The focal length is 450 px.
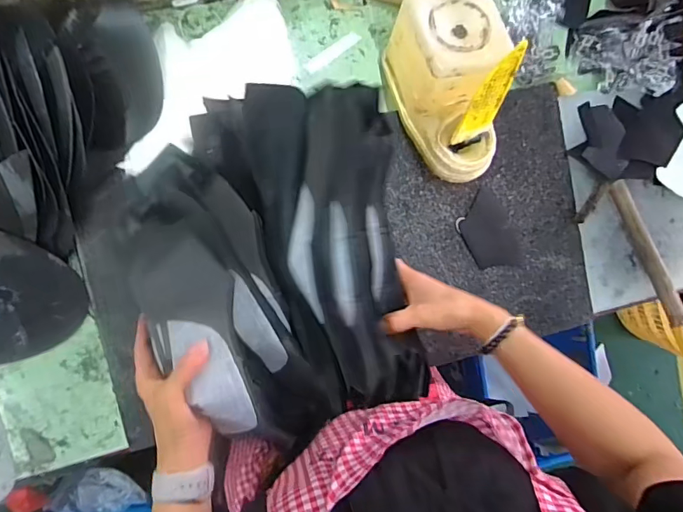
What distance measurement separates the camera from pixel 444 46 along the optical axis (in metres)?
0.486

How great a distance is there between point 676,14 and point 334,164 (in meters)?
0.563

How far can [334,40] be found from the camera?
1.944ft

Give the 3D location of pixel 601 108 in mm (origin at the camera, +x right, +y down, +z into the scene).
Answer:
(360, -204, 642)

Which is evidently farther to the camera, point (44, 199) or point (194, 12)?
point (194, 12)

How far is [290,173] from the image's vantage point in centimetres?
41.6

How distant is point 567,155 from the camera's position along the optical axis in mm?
639

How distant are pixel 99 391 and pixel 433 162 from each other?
505 mm

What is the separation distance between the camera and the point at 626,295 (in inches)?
26.89

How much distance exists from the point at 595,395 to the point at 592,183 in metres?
0.325

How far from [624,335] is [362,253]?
1.620 m

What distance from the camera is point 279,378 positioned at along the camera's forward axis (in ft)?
1.622

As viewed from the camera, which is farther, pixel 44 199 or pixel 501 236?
pixel 501 236

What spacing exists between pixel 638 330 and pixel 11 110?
1831 mm

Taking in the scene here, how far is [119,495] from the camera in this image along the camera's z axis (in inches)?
26.39

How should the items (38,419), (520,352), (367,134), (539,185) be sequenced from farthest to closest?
(539,185) → (38,419) → (520,352) → (367,134)

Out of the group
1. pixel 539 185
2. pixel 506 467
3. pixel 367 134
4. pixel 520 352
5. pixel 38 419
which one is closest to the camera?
pixel 506 467

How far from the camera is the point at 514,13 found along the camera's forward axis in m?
0.623

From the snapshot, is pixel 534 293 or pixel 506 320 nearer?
pixel 506 320

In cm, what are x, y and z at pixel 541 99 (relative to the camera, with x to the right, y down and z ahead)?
(27.1, -21.2, 62.6)

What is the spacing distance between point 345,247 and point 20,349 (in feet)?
1.415

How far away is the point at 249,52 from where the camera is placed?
567 millimetres

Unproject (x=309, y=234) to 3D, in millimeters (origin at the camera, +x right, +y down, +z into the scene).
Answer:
(-31, -20, 420)
